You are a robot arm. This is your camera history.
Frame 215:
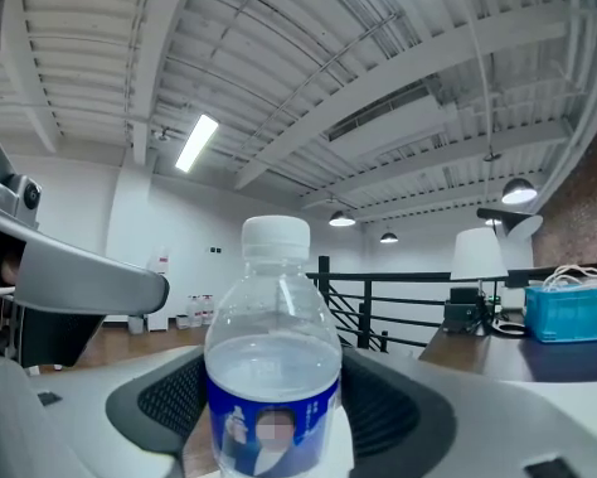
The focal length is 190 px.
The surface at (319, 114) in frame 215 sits 6 feet from the camera.
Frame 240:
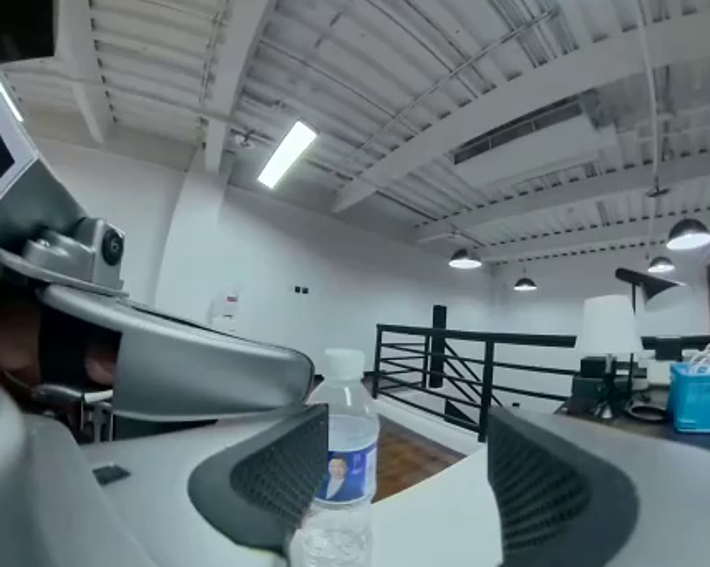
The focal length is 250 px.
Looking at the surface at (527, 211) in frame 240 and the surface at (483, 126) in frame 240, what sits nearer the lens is the surface at (483, 126) in frame 240.
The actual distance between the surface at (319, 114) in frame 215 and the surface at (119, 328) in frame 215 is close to 14 feet.
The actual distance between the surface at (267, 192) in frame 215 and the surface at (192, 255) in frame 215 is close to 7 feet.
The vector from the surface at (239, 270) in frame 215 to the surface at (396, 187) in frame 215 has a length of 12 feet.
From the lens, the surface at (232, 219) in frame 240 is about 10 feet away.
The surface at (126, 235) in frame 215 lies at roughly 7 feet from the camera.
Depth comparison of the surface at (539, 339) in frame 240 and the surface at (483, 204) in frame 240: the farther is the surface at (483, 204) in frame 240.
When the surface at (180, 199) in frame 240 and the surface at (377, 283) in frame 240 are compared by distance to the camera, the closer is the surface at (180, 199) in frame 240.
